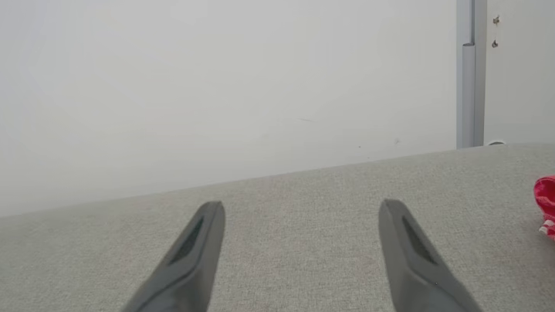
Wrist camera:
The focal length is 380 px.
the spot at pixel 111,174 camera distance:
0.73 m
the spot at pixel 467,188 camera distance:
0.39 m
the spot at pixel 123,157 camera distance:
0.71 m
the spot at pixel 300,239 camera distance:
0.36 m
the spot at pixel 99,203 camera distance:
0.55 m
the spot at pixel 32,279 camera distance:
0.39 m
